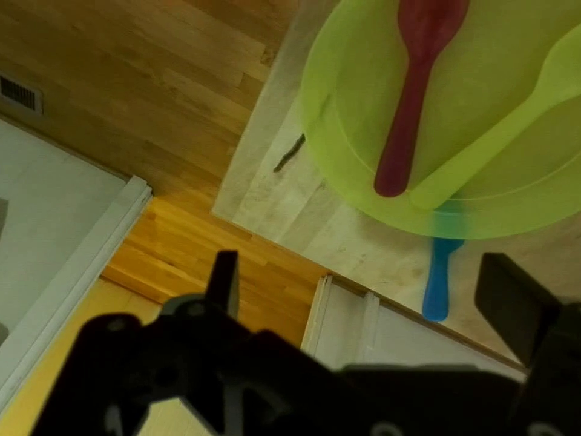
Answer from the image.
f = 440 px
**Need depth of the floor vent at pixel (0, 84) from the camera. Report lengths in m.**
Somewhere near 1.612 meters.

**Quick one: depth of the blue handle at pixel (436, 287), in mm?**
It's about 387 millimeters away.

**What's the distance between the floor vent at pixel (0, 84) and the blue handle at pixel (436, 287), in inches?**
Just about 71.1 inches.

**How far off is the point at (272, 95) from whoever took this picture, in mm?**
Around 296 millimeters.

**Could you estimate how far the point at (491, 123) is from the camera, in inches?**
Estimated at 10.7 inches.

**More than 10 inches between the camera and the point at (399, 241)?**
yep

